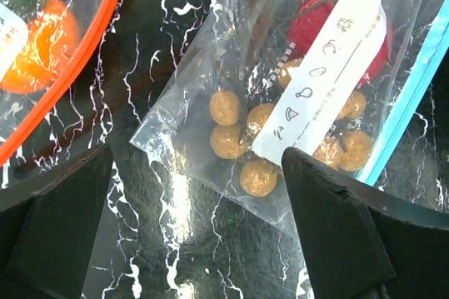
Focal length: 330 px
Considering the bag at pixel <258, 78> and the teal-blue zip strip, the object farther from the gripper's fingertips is the teal-blue zip strip.
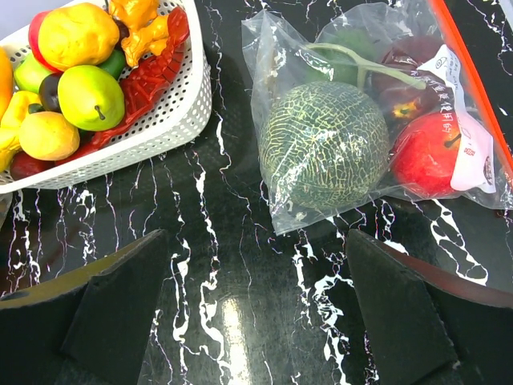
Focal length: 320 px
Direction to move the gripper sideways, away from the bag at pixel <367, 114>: left.
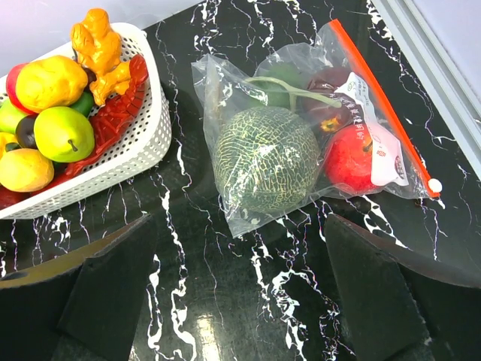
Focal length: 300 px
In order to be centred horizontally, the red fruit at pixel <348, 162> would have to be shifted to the left.
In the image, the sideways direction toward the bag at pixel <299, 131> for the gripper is right.
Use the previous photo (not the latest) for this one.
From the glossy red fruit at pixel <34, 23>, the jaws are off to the right as seen in the photo.
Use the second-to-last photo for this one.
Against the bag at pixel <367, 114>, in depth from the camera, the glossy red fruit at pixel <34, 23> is farther.
